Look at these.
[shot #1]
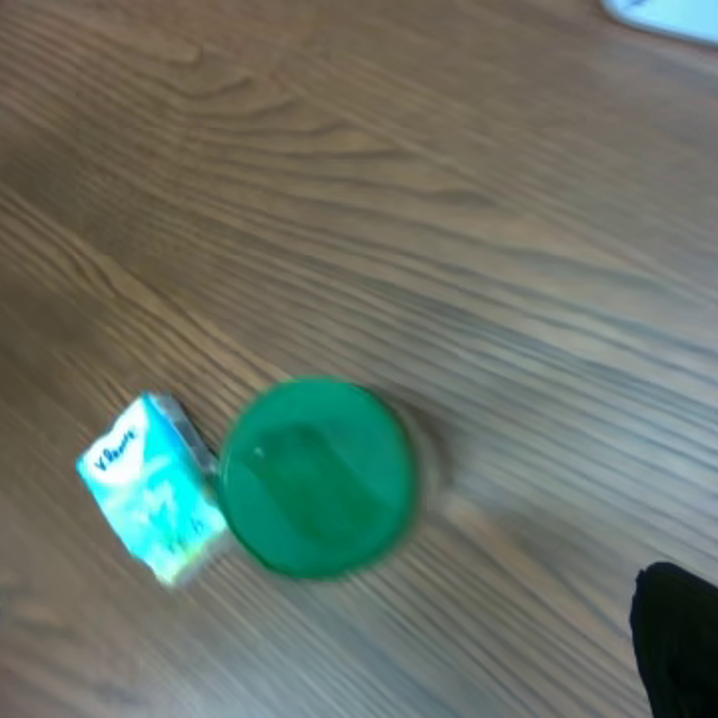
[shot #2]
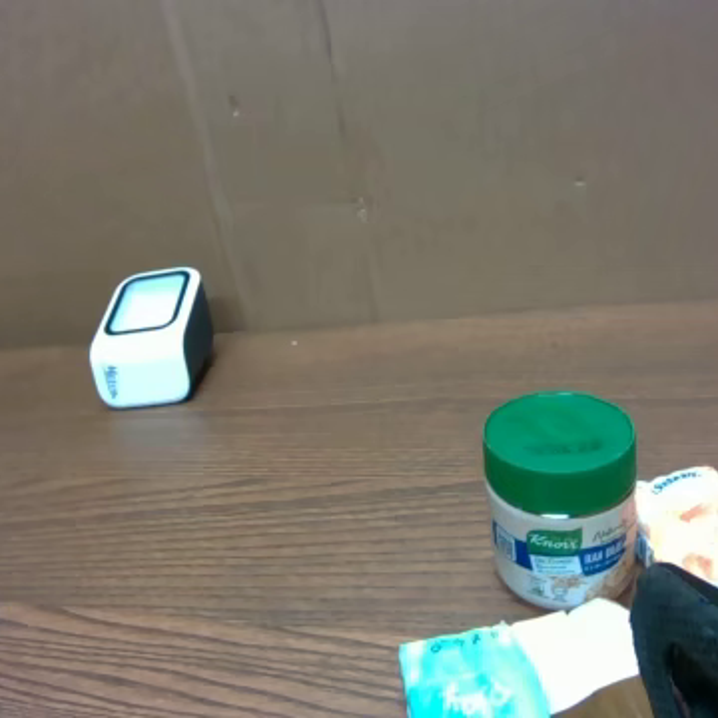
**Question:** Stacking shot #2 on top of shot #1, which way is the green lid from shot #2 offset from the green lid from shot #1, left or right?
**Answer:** right

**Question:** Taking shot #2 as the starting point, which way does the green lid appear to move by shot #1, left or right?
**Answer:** left

